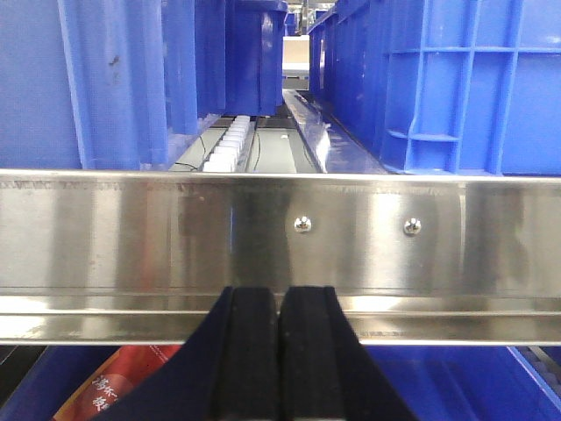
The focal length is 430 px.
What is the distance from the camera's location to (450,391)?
0.862 m

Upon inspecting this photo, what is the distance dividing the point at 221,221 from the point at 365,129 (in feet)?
0.638

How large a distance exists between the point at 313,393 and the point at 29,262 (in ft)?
0.675

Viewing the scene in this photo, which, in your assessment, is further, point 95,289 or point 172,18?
point 172,18

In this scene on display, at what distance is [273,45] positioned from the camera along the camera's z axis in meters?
0.701

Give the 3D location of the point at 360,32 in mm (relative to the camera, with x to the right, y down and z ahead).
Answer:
(87, -149, 410)

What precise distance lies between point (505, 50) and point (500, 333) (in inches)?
6.44

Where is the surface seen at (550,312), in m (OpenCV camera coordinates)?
(0.153, 0.067, 0.234)

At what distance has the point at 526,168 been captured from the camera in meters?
0.272

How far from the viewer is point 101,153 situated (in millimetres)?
240

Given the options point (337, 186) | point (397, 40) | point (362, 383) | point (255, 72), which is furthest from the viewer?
point (255, 72)

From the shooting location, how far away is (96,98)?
0.234 m

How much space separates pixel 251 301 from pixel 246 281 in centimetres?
12.5

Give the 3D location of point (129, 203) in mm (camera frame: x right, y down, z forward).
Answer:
(-71, 7, 219)

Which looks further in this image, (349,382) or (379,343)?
(379,343)

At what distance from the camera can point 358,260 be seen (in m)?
0.235

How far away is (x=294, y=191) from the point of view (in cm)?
22.2

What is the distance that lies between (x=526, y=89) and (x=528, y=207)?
8.0 centimetres

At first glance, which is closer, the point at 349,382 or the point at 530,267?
the point at 349,382

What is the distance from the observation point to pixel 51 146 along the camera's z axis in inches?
9.34

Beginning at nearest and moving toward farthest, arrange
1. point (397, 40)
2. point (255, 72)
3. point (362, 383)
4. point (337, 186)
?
point (362, 383) < point (337, 186) < point (397, 40) < point (255, 72)

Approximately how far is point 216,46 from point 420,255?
1.318 feet

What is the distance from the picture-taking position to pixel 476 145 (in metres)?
0.267
